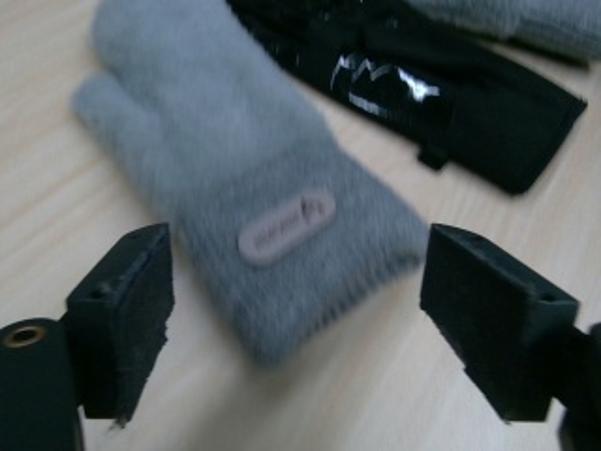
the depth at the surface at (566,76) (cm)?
26.8 centimeters
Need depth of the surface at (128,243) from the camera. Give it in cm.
8.6 centimeters
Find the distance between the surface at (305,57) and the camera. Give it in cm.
23.4 centimeters
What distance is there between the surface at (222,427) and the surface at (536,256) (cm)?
15.4 centimeters
